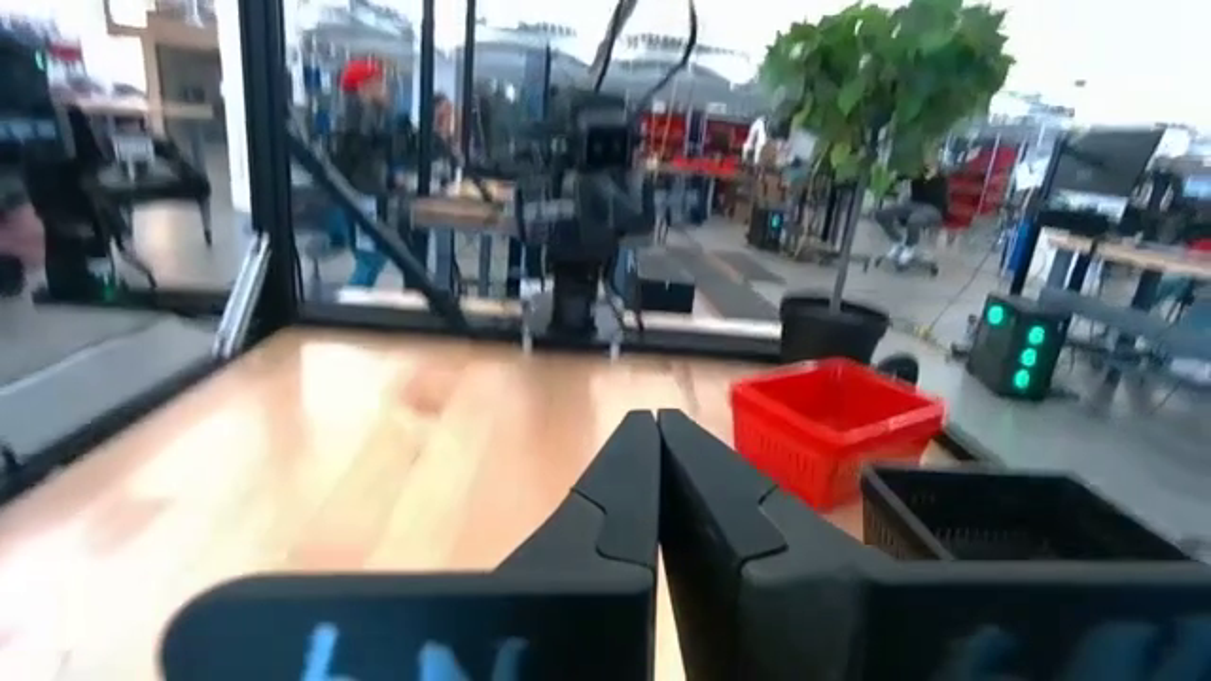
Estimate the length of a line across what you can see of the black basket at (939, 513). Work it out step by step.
Physical size ≈ 15.9 cm
Edges: (863, 513), (1128, 515)
Size in the image = sqrt((1128 - 863)^2 + (515 - 513)^2) = 265 px
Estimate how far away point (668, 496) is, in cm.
8.7
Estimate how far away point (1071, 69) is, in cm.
360.4
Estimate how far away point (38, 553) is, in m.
0.346
